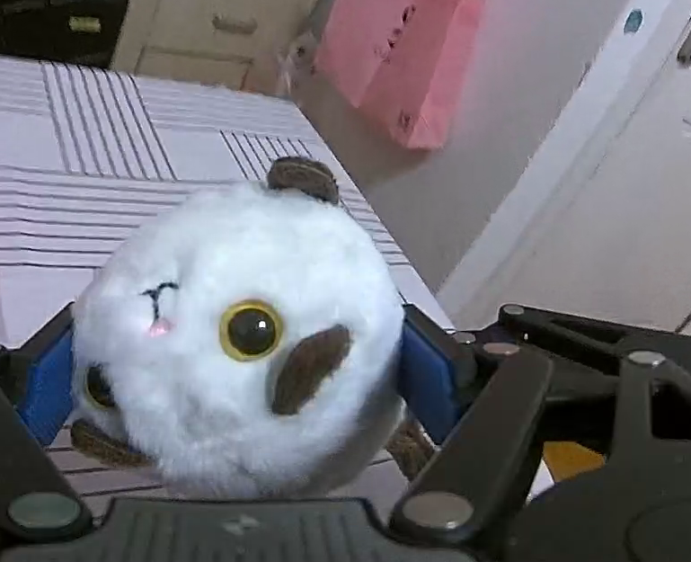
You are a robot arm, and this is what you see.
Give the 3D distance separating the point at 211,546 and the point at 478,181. That's roughly 1001 mm.
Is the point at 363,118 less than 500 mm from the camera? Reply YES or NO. NO
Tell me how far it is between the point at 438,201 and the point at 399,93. Roughly 187 mm.
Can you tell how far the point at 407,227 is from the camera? Depth: 1151 mm.
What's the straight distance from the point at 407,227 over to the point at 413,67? roughly 276 mm
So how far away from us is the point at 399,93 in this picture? 1038 mm from the camera.
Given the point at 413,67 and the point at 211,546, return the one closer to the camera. The point at 211,546 is nearer.
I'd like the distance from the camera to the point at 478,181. 1018 mm from the camera.
